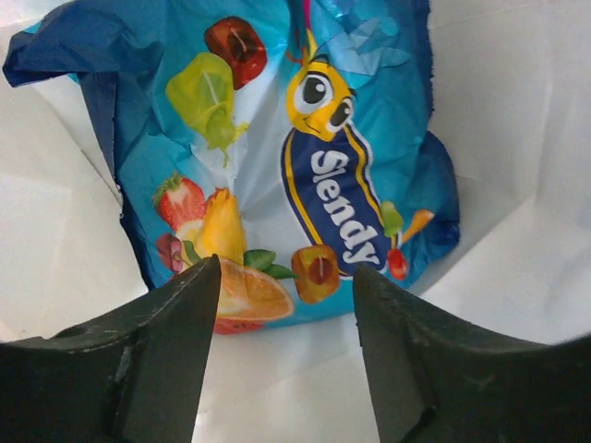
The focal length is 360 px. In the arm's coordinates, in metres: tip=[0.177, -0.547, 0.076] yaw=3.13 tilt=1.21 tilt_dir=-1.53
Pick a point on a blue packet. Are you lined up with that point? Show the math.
Blue packet: pixel (265, 140)
Where the gripper would land if lowered vertically: (290, 277)
Offset right in the image ≈ -0.006 m
Offset up in the image ≈ 0.052 m
Image right, in the arm's axes = (cos(yaw), sin(yaw)) = (cos(3.13), sin(3.13)) = (-1.000, 0.012)
Image up, in the arm's axes = (-sin(yaw), cos(yaw)) = (-0.012, -1.000)
Move = offset right × image right + offset up × image up = -0.006 × (-1.000, 0.012) + 0.052 × (-0.012, -1.000) = (0.005, -0.052) m
Goal = tip + move = (0.177, -0.547) + (0.005, -0.052) = (0.182, -0.599) m
Length of the move = √(0.005² + (-0.052)²) = 0.052 m
Lined up (within 0.02 m)? 0.052 ≥ 0.02, so no
